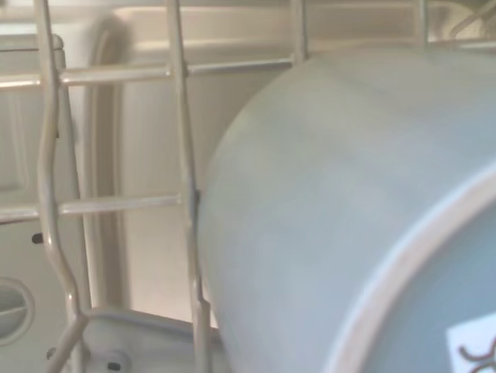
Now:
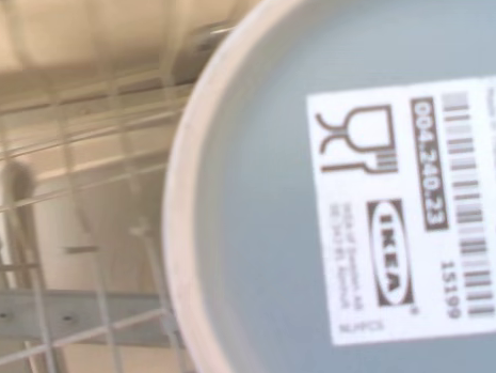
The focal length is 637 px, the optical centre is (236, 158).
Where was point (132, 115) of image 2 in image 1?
out of view
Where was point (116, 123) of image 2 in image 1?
out of view
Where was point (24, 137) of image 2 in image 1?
out of view
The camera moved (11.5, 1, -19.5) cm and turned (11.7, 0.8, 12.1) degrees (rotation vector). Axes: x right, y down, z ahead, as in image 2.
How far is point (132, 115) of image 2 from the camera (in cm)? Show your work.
Match in image 1: out of view, so can't triangulate
Depth ≈ 66.2 cm
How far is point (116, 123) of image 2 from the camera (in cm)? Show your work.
Match in image 1: out of view, so can't triangulate
Depth ≈ 64.7 cm
